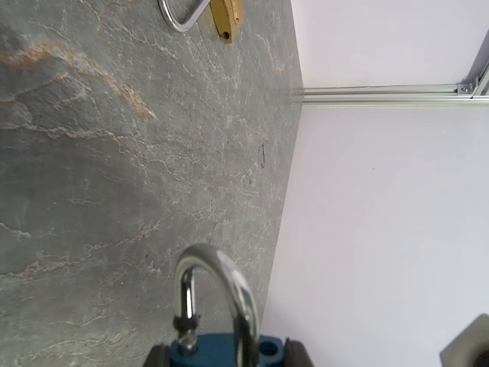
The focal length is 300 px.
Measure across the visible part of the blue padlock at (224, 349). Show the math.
Real span ≈ 3.5 cm
Opposite edges: (170, 349), (283, 349)
Span in the image = 283 − 170 = 113 px
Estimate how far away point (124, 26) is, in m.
0.195
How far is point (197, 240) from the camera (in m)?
0.321
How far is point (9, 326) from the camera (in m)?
0.147
